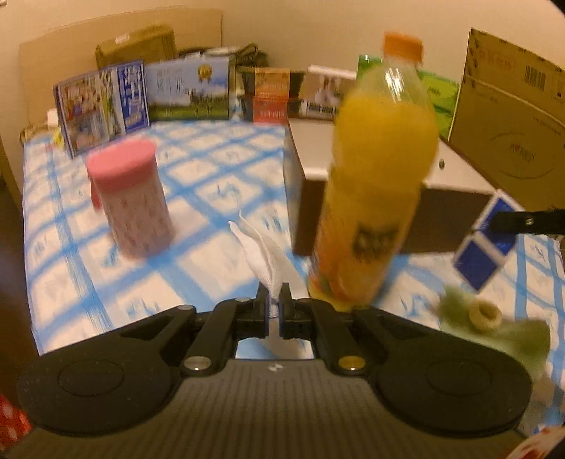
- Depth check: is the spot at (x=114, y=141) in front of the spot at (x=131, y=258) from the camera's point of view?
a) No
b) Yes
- a
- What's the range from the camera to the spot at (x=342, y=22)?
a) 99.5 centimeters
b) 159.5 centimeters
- a
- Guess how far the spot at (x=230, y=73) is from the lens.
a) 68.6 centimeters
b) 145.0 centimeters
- a
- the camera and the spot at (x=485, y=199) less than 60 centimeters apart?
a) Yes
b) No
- a
